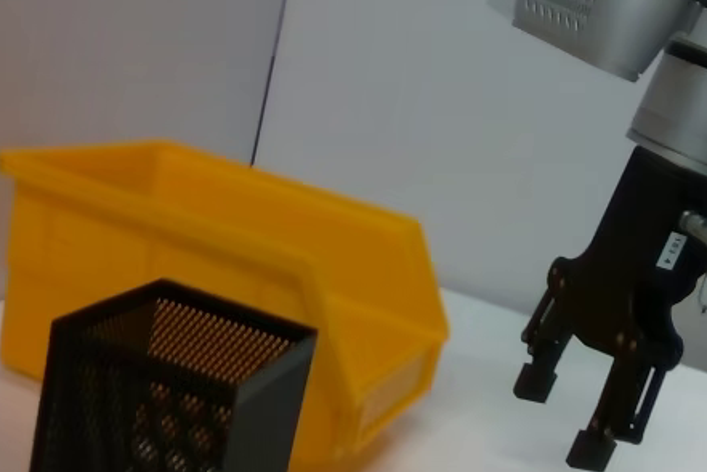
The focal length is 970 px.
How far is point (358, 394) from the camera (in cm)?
44.9
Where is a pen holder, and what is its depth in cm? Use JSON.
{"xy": [172, 398], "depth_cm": 32.4}
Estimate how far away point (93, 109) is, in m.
0.68
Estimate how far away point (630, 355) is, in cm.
46.1
